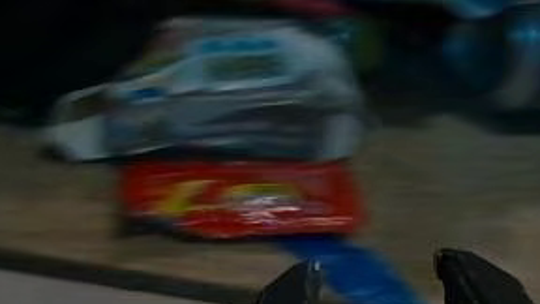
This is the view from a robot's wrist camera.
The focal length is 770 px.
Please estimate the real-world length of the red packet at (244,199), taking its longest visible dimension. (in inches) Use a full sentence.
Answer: The longest visible dimension of the red packet at (244,199) is 2.9 in.
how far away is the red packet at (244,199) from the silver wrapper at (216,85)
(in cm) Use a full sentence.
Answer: The straight-line distance between the silver wrapper at (216,85) and the red packet at (244,199) is 4.2 cm.
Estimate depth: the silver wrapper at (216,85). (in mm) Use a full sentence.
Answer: The distance from the camera to the silver wrapper at (216,85) is 252 mm.
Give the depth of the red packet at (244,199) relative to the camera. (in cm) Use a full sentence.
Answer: The camera sees the red packet at (244,199) at a depth of 23.5 cm.
